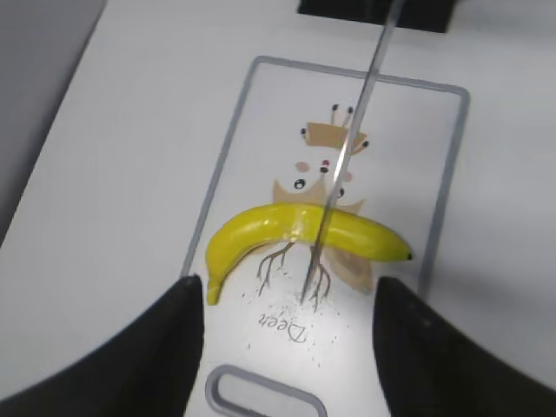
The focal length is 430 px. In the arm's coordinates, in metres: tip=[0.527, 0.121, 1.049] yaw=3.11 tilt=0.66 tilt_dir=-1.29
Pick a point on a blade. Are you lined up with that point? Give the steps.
Blade: at (339, 174)
Spot straight below the gripper: (355, 313)
Offset right in the image ≈ -0.011 m
Offset up in the image ≈ 0.126 m
Image right, in the arm's axes = (cos(yaw), sin(yaw)) = (cos(3.11), sin(3.11)) = (-1.000, 0.032)
Image up, in the arm's axes = (-sin(yaw), cos(yaw)) = (-0.032, -1.000)
Move = offset right × image right + offset up × image up = -0.011 × (-1.000, 0.032) + 0.126 × (-0.032, -1.000) = (0.007, -0.126) m
Goal = tip + move = (0.527, 0.121) + (0.007, -0.126) = (0.534, -0.005) m
Distance to move = √(0.007² + (-0.126)²) = 0.126 m
Lined up (within 0.02 m)? 0.126 ≥ 0.02, so no
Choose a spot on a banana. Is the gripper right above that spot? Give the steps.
Banana: at (279, 221)
Spot straight below the gripper: (355, 313)
Offset right in the image ≈ -0.060 m
Offset up in the image ≈ 0.075 m
Image right, in the arm's axes = (cos(yaw), sin(yaw)) = (cos(3.11), sin(3.11)) = (-1.000, 0.032)
Image up, in the arm's axes = (-sin(yaw), cos(yaw)) = (-0.032, -1.000)
Move = offset right × image right + offset up × image up = -0.060 × (-1.000, 0.032) + 0.075 × (-0.032, -1.000) = (0.058, -0.077) m
Goal = tip + move = (0.527, 0.121) + (0.058, -0.077) = (0.585, 0.044) m
Distance to move = √(0.058² + (-0.077)²) = 0.096 m
Lined up (within 0.02 m)? 0.096 ≥ 0.02, so no
